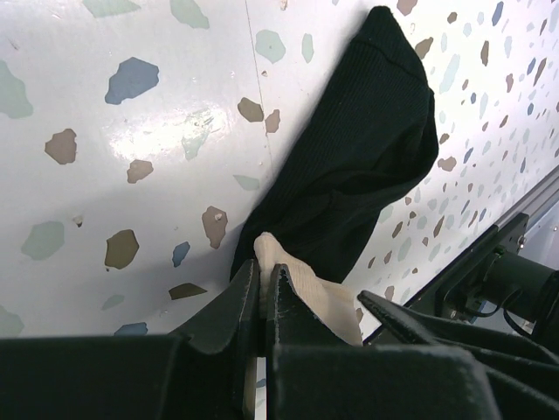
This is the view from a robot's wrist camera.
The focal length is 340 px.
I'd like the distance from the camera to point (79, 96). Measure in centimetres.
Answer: Maybe 10.3 centimetres.
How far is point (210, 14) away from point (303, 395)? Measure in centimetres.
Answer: I get 12.6 centimetres.
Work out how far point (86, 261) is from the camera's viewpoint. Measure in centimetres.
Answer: Close to 12.1 centimetres.
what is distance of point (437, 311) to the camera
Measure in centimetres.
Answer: Maybe 35.9 centimetres.
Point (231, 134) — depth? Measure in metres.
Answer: 0.140 metres, roughly.
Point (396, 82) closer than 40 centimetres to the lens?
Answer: Yes.
